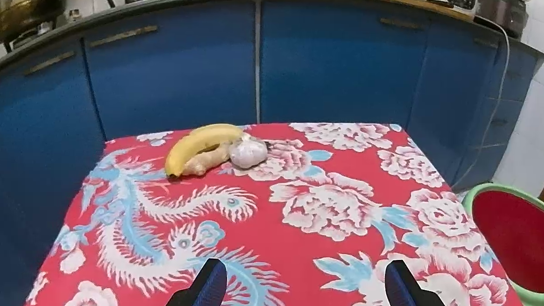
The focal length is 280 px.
The garlic bulb measures 51mm across.
